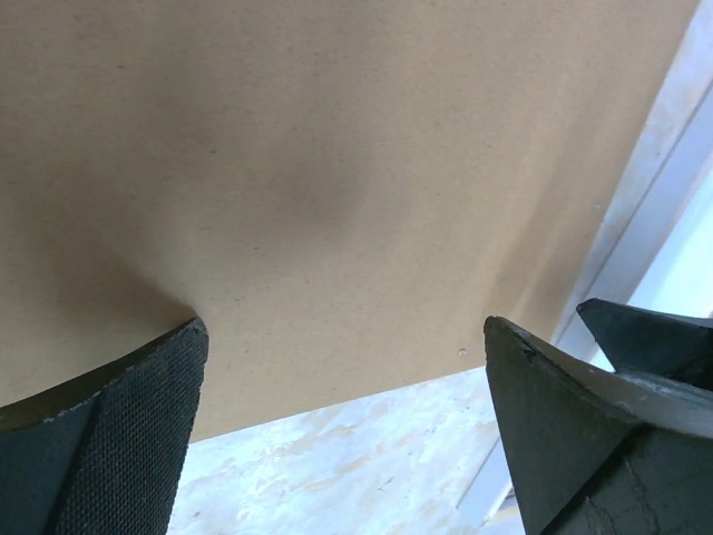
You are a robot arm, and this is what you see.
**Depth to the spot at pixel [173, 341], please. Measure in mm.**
120

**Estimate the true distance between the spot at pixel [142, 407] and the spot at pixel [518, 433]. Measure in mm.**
88

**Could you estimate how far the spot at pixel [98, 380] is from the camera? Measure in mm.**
93

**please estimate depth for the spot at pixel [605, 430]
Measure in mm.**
80

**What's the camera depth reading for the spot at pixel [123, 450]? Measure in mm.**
92

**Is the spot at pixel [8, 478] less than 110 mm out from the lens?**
yep

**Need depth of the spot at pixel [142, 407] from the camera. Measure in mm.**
100

